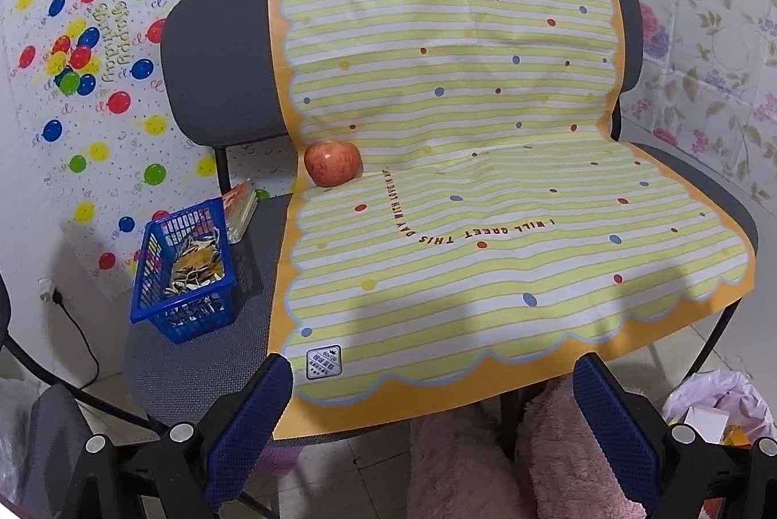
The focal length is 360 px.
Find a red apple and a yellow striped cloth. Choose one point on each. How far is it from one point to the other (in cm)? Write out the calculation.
Red apple: at (333, 163), depth ≈ 46.2 cm
Yellow striped cloth: at (485, 224), depth ≈ 36.6 cm
Difference in the image plane ≈ 21.4 cm
Depth difference = 46.2 - 36.6 = 9.6 cm
Total distance = √(difference in the image plane² + depth difference²) = √(21.4² + 9.6²) = 23.5 cm
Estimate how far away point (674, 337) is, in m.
0.760
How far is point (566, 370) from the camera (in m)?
0.275
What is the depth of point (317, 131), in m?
0.483
